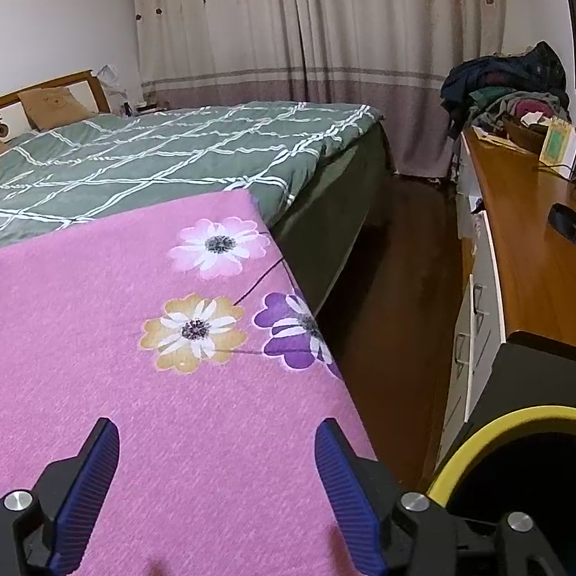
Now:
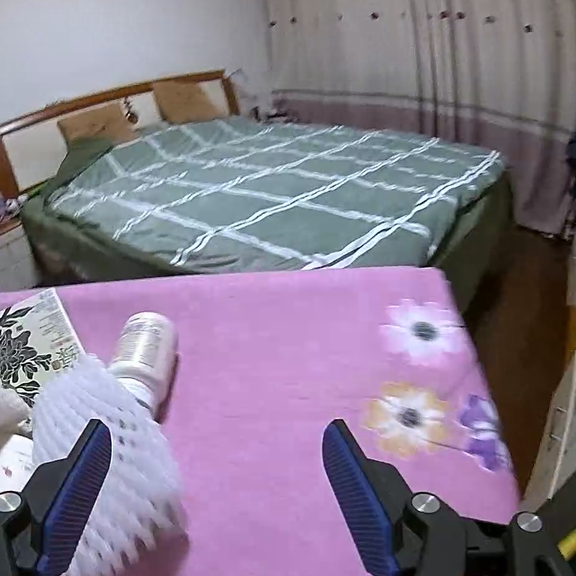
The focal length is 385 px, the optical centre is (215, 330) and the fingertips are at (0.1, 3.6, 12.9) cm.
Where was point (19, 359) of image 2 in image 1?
out of view
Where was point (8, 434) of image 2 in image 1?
out of view
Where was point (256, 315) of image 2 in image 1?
[50, 268]
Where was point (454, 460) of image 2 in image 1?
[251, 366]
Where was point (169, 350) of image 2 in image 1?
out of view
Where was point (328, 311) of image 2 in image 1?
[118, 248]
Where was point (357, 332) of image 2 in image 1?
[145, 261]
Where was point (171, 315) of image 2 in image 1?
out of view
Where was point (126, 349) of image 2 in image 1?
out of view
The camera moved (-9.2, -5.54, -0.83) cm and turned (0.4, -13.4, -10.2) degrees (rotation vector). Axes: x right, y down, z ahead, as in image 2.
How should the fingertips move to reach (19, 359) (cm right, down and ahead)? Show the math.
In image 1: out of view, so can't triangulate
Depth by eye ≈ 27.8 cm
Right of the camera ≈ -15.7 cm
Down from the camera ≈ 2.3 cm
From the fingertips = (right, down, depth) − fingertips = (-15.7, 2.3, 27.8) − (0.1, 3.6, 12.9) = (-15.8, -1.3, 14.9) cm
Between the fingers? no
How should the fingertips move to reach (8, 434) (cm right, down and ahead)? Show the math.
In image 1: out of view, so can't triangulate
Depth by eye ≈ 21.0 cm
Right of the camera ≈ -13.0 cm
Down from the camera ≈ 6.5 cm
From the fingertips = (right, down, depth) − fingertips = (-13.0, 6.5, 21.0) − (0.1, 3.6, 12.9) = (-13.1, 2.9, 8.1) cm
Between the fingers? no
